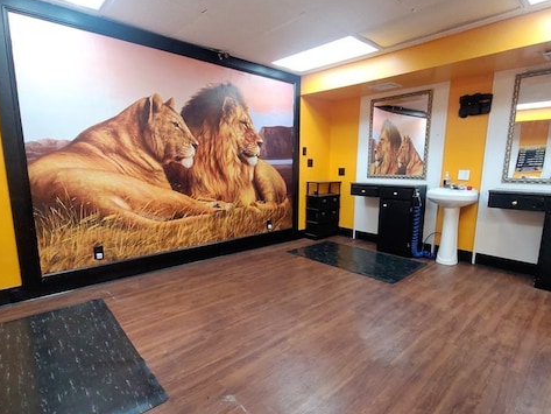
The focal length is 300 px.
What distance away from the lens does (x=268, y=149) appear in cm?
446

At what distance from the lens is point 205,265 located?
146 inches

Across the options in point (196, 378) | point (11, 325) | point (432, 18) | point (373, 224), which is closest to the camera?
point (196, 378)

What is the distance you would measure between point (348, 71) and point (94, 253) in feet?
12.4

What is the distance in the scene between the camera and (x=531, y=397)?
161 centimetres

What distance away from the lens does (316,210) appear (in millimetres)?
4926

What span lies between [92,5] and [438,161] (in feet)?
13.7

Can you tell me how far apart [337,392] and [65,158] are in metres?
2.97

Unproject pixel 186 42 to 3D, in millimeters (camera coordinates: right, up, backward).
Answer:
(-1002, 1843, -3478)

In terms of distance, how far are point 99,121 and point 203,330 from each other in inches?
87.8

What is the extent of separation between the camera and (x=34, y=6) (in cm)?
256

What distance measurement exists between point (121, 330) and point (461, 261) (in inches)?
154

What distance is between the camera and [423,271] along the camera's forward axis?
3531mm

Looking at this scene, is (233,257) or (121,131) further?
(233,257)

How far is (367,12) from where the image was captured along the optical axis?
9.07 feet

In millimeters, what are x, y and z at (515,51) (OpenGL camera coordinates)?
(2220, 1427, -2886)

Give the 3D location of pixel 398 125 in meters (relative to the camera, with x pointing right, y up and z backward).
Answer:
(1.78, 1.17, -4.45)

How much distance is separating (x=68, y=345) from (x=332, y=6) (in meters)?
3.34

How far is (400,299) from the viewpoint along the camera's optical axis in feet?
9.14

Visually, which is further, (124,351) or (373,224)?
(373,224)

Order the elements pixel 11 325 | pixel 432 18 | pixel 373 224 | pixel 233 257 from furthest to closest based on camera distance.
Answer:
pixel 373 224 > pixel 233 257 > pixel 432 18 > pixel 11 325

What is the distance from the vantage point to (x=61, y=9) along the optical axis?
268 cm

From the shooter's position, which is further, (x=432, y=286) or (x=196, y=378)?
(x=432, y=286)
